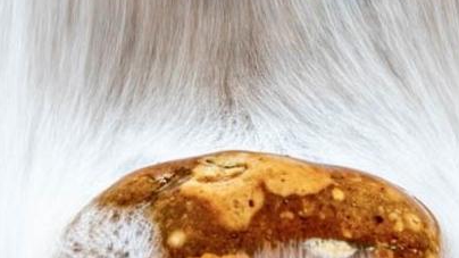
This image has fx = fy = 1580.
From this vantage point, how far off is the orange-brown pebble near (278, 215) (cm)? 34.7 centimeters
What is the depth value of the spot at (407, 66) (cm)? 36.9 centimeters
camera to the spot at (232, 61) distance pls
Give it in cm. 36.6 centimeters
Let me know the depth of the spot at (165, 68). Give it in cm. 36.6 centimeters
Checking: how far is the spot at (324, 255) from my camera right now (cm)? 34.6 centimeters
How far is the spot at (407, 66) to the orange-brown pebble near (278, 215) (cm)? 5.1 centimeters
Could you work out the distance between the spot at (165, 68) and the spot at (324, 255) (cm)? 5.8 centimeters
